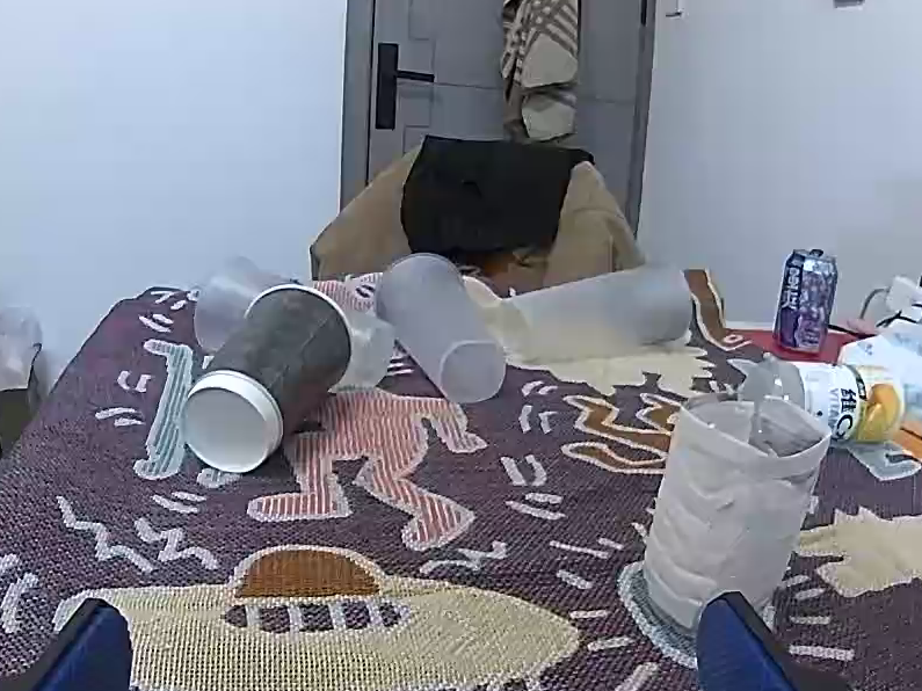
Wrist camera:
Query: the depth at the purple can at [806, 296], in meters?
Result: 0.707 m
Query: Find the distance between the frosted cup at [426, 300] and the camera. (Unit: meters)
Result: 0.594 m
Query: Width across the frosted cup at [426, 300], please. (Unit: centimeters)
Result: 6.9 cm
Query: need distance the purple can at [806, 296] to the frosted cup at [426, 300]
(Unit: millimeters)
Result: 447 mm
